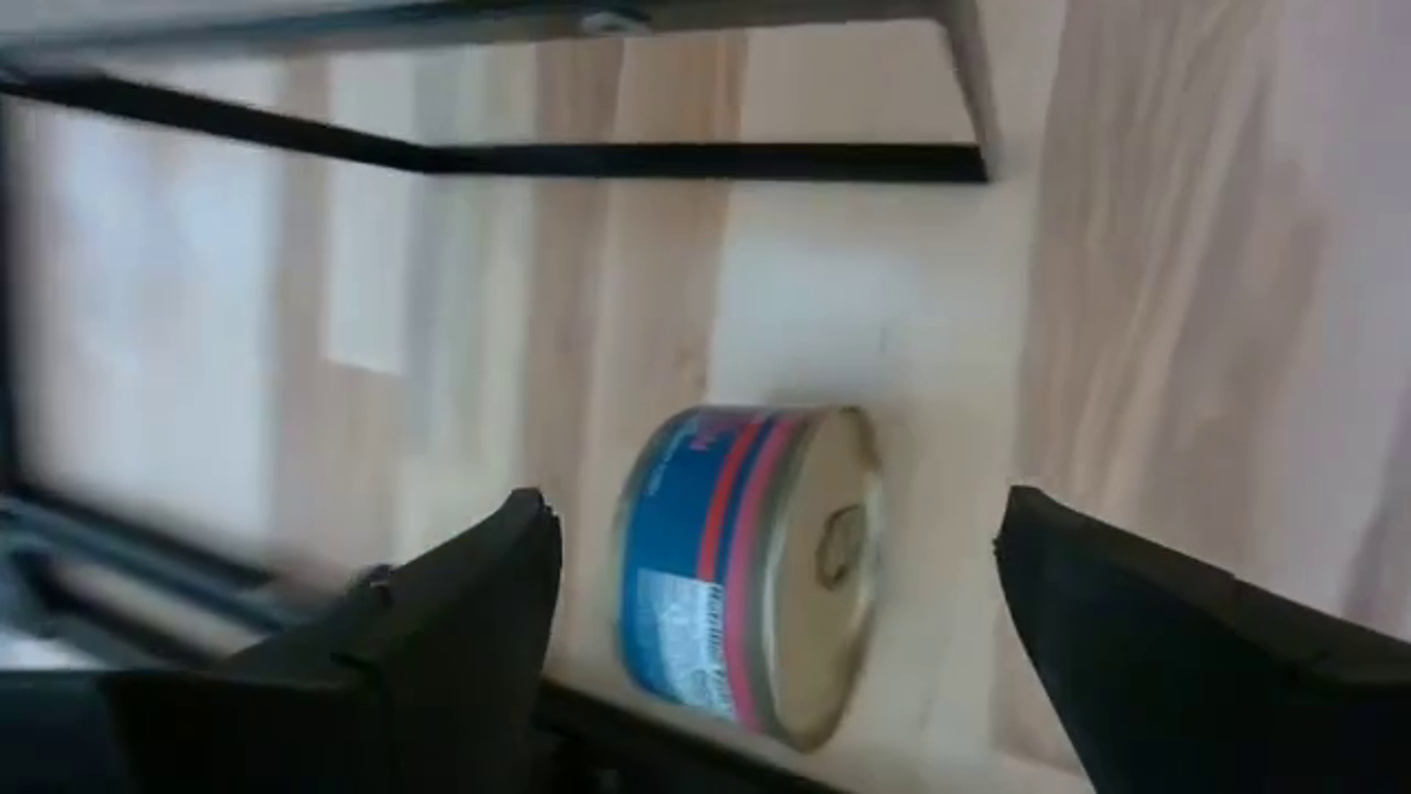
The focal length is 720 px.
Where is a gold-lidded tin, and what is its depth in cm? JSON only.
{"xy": [746, 508], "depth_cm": 17.0}
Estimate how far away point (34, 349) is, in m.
0.388
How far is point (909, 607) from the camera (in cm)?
21.9
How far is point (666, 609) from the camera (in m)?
0.174
